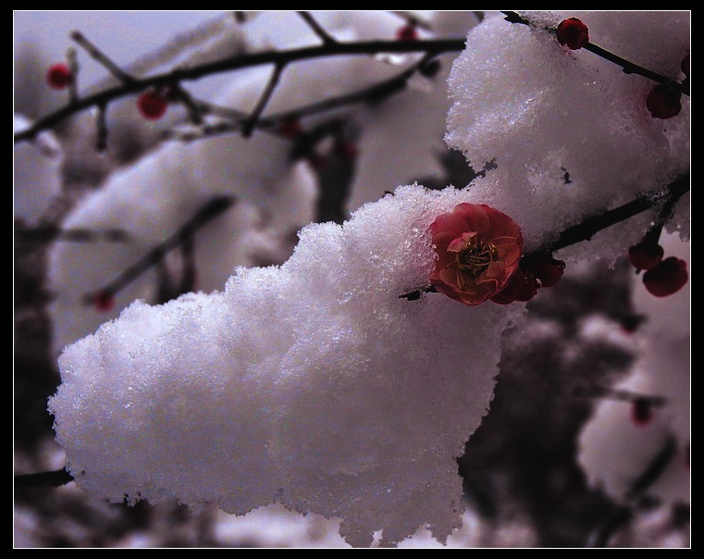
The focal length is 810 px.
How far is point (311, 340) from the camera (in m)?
0.224
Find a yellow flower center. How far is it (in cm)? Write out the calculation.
Position in the image: (474, 261)
Edges: (459, 282), (487, 242)
Apparent size = √((487 − 459)² + (282 − 242)²) = 49 px
True size ≈ 1.2 cm
Distance from the camera = focal length × true size ÷ apparent size = 810 × 1.2 ÷ 49 = 19.8 cm
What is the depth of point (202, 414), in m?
0.227
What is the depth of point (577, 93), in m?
0.229
